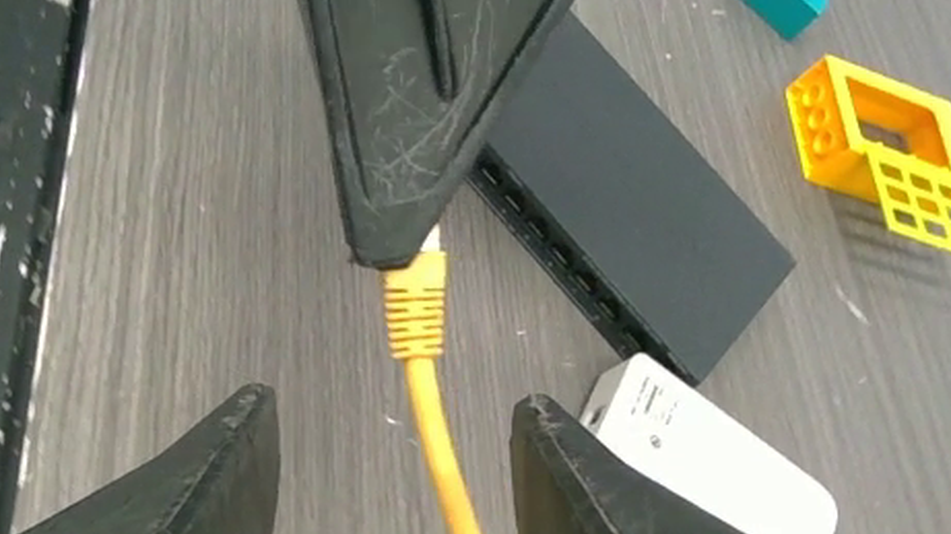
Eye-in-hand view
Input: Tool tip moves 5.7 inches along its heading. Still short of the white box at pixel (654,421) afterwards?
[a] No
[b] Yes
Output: a
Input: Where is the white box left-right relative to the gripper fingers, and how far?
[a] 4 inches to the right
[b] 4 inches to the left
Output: a
